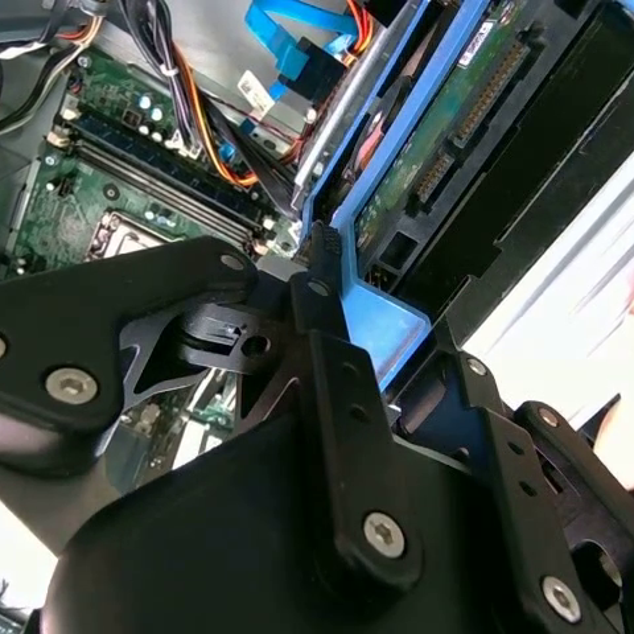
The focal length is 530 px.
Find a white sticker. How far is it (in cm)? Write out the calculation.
Location: (251, 86)
Opposite edges: (240, 79), (267, 112)
Size in the image = sqrt((267 - 240)^2 + (112 - 79)^2) = 43 px
Physical size: about 2.5 cm
Distance from the camera = focal length * physical size / size in the image = 530 * 2.5 / 43 = 30.8 cm
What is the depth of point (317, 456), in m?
0.074
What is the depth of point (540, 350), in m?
0.463
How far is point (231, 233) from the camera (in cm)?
37.8
